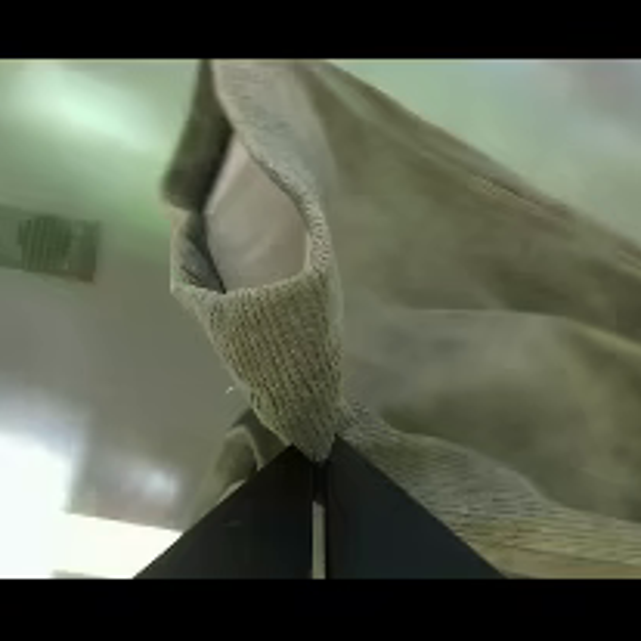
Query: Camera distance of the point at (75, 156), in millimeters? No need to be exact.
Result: about 336 millimetres
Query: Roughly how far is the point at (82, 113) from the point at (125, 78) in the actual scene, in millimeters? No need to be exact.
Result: about 25 millimetres
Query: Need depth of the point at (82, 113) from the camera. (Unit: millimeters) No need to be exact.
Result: about 335 millimetres
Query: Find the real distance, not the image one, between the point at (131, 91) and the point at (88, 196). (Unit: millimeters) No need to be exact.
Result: about 51 millimetres
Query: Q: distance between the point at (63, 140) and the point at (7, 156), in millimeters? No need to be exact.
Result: about 27 millimetres
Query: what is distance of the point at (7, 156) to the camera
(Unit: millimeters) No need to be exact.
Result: about 336 millimetres
